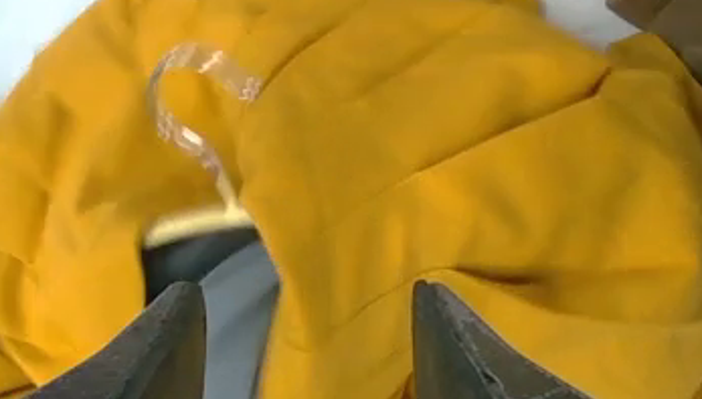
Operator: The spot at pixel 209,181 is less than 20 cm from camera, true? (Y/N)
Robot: N
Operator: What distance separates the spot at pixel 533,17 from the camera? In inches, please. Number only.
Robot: 17.2
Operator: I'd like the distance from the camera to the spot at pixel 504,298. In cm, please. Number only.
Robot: 38.7
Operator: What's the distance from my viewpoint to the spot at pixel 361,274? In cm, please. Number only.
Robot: 38.7
